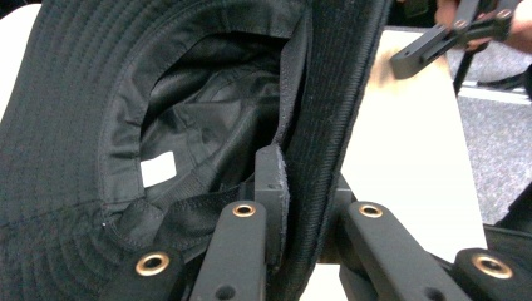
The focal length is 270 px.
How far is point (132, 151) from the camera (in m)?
0.23
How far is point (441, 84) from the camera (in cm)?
27.2
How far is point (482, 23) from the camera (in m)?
0.18
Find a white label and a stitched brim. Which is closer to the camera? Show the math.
White label: pixel (158, 169), depth ≈ 22.9 cm
Stitched brim: pixel (323, 113), depth ≈ 8.4 cm
Depths: 8.4 < 22.9
Closer to the camera: stitched brim
